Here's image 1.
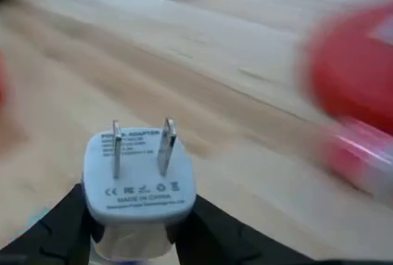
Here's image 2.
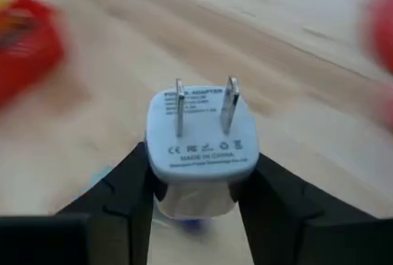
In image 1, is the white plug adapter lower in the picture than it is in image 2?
Yes

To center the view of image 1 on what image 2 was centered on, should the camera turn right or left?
Left

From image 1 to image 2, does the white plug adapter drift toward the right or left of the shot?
Right

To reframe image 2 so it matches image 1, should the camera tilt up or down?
Up

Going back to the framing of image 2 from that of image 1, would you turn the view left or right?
Left

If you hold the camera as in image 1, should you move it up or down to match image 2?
Down

